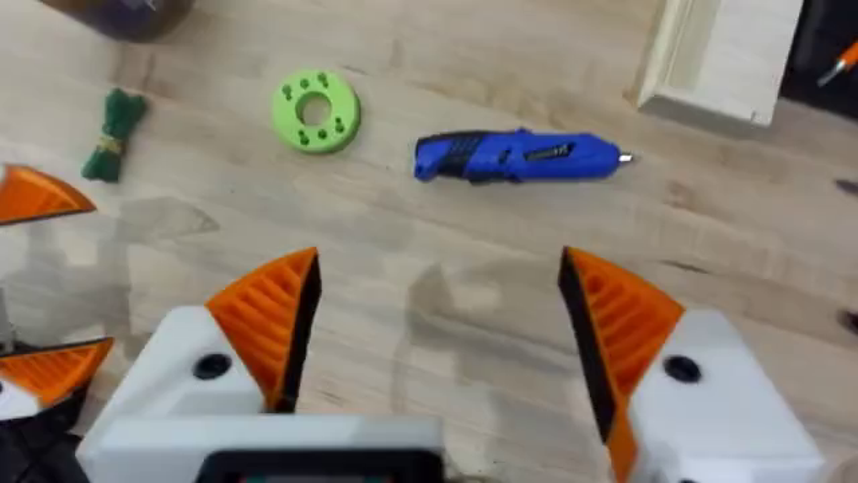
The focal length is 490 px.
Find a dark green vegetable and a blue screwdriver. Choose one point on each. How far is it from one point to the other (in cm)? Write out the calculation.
Dark green vegetable: pixel (113, 132), depth: about 50.6 cm
Blue screwdriver: pixel (516, 153), depth: about 47.7 cm
Difference in the image plane: about 41.3 cm
Depth difference = 50.6 - 47.7 = 2.9 cm
Total distance = sqrt(difference in the image plane^2 + depth difference^2) = sqrt(41.3^2 + 2.9^2) = 41.4 cm
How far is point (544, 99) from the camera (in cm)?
52.4
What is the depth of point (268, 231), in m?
0.52
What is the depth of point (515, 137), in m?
0.48
